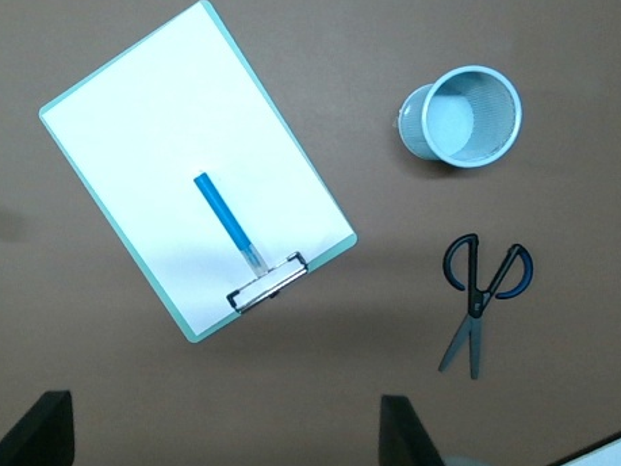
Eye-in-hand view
**Question:** The marker located at [227, 216] is how far from the camera, in mm?
**Answer:** 555

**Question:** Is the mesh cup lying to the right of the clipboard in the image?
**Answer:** Yes, the mesh cup is to the right of the clipboard.

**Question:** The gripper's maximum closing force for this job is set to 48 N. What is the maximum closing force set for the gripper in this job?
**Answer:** The maximum closing force is set to 48 N.

**Question:** From this vantage point, how far off is point [14, 249], in mm?
**Answer:** 560

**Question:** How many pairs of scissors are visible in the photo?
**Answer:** There is one pair of scissors visible.

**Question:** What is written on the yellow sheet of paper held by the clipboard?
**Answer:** The paper on the clipboard is white rather than yellow, and no writing is visible on it.

**Question:** Can you tell how far point [337, 346] is from the camera, in mm?
**Answer:** 596

